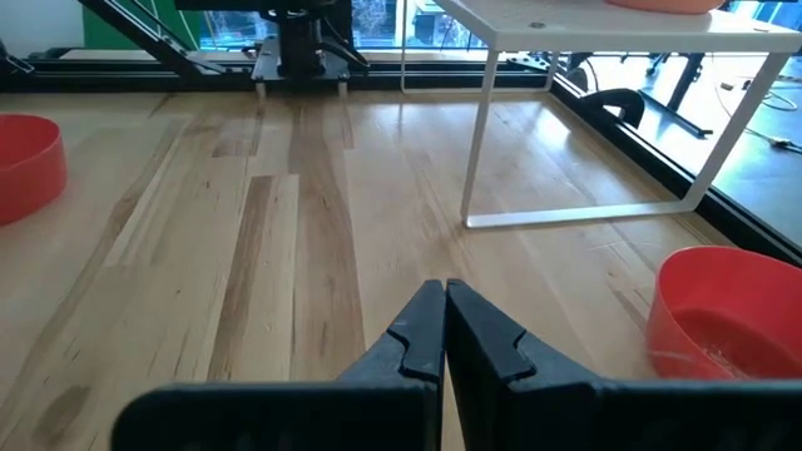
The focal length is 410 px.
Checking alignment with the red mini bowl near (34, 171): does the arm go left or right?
Pretty sure it's left.
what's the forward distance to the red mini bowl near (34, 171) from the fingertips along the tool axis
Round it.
Something like 21 cm.
